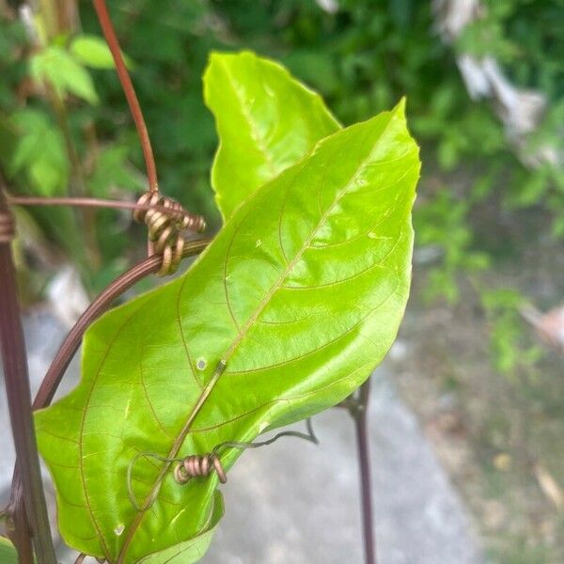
What distance separates the brown stem near <80, 331> from the leaf midrib near <237, 343> (cm)? Leave out the unit.
3.7

Depth of the brown stem near <80, 331> from the viewer (cm)? Leave out the unit.
21.4

How far does the camera sit from the reddish vine stem near <86, 204> (cm)? Leave out the unit.
21.7

In this picture, how far from the camera is the leaf midrib near <237, 343> (cm)? Leave out the unit.
23.0

Quick sanity check: pixel <288, 399> more than 16 centimetres out from the camera?
yes

